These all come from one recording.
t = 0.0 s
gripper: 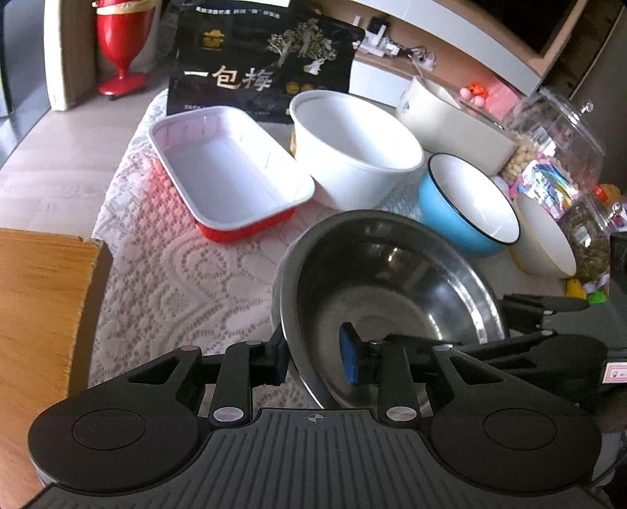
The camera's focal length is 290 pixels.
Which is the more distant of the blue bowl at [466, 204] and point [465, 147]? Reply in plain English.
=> Of the blue bowl at [466, 204] and point [465, 147], the camera is farther from point [465, 147].
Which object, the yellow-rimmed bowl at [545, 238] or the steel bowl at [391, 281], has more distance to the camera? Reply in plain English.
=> For the yellow-rimmed bowl at [545, 238] versus the steel bowl at [391, 281], the deeper object is the yellow-rimmed bowl.
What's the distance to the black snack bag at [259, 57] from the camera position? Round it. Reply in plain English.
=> The black snack bag at [259, 57] sits 11 in from the camera.
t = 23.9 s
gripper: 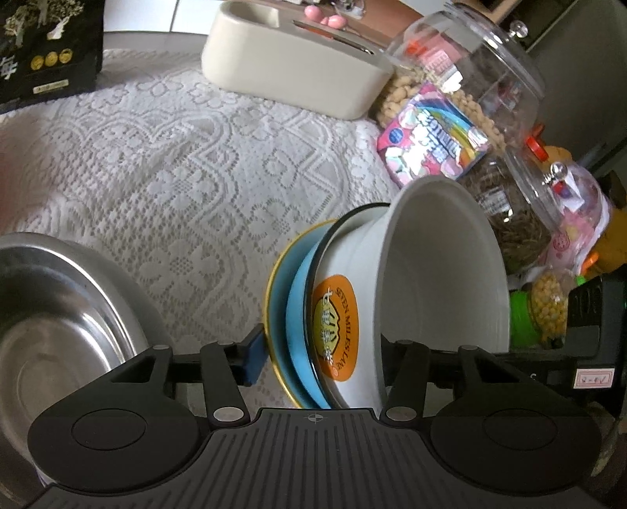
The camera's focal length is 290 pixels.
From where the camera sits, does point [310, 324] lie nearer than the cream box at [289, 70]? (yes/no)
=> yes
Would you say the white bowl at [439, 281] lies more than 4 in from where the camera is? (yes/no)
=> yes
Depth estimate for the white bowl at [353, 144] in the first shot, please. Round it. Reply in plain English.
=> The white bowl at [353, 144] in the first shot is at a depth of 14 in.
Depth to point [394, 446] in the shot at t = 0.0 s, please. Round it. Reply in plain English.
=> Seen from the camera, point [394, 446] in the shot at t = 0.0 s lies at a depth of 2 in.
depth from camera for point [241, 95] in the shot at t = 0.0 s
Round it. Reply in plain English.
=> The photo places point [241, 95] in the shot at t = 0.0 s at a depth of 12 in.
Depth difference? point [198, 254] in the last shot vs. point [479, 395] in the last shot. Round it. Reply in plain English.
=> Point [198, 254] in the last shot is farther from the camera than point [479, 395] in the last shot by 6 in.
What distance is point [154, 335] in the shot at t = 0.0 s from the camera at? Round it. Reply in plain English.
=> The distance from the camera to point [154, 335] in the shot at t = 0.0 s is 7 in.
